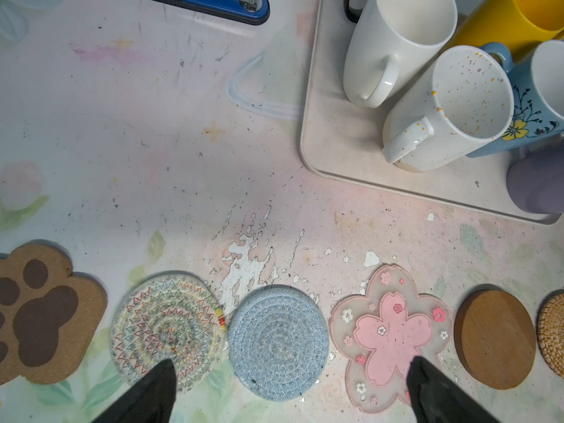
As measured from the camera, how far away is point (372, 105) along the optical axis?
23.6 cm

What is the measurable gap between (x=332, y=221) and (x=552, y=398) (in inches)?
14.36

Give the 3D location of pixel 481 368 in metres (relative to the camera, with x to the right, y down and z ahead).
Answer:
(0.239, 0.175, 0.262)

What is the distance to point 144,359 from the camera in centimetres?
22.2

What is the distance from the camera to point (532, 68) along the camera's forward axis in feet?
0.721

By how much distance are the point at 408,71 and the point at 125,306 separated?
0.342 m

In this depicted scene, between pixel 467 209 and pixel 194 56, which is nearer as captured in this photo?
pixel 194 56

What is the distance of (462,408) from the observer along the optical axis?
0.197ft

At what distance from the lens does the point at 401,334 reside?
26.5 cm

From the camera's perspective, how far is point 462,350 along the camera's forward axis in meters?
0.263

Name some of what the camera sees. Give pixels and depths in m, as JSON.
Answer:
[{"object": "striped woven round", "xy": [166, 330], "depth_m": 0.230}, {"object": "paw coaster", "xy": [27, 314], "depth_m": 0.215}]

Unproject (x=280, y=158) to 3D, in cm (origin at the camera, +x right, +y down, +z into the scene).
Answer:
(-0.1, -5.7, 28.3)

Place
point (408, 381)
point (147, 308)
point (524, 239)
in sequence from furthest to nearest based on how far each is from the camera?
point (524, 239), point (147, 308), point (408, 381)

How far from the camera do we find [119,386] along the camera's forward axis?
0.706ft

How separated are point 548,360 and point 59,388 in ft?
1.805

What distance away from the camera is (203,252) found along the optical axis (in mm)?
251

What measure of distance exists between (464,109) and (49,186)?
0.435 m

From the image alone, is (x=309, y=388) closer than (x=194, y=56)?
Yes
